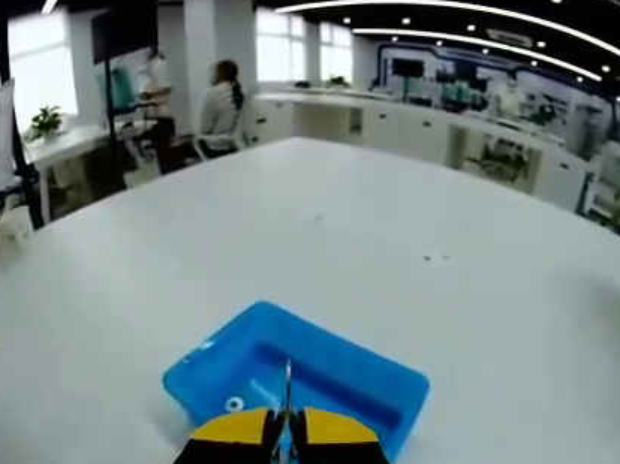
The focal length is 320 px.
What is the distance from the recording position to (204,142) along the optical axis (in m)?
2.11

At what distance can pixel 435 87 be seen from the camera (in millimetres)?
4866

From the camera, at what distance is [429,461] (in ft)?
0.62

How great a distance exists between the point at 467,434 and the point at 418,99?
5752mm

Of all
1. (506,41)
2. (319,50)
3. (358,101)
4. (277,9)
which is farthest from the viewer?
(319,50)

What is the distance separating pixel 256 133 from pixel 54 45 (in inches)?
119.50

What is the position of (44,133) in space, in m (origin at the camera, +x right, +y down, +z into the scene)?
(-2.387, -0.976, 2.049)

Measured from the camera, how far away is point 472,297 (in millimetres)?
372

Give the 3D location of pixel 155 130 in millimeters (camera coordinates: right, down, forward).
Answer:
(-1128, -775, 2075)

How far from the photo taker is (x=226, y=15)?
10.904 feet

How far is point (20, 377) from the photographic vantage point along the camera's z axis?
207 millimetres

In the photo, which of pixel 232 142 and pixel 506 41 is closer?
pixel 232 142

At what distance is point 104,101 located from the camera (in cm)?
146.3

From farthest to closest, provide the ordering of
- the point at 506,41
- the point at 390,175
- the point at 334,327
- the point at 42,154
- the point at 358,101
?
the point at 506,41 → the point at 358,101 → the point at 42,154 → the point at 390,175 → the point at 334,327

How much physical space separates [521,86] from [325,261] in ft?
17.89

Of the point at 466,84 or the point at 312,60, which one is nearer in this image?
the point at 466,84

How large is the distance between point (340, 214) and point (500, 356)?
36.4cm

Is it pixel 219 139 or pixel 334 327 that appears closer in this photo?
pixel 334 327

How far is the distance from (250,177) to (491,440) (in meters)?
0.70

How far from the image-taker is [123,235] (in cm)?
48.8

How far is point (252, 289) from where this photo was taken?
0.38 m

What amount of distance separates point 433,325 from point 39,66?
460.6 cm

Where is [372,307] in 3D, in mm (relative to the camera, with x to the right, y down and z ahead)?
(73, 86, 355)
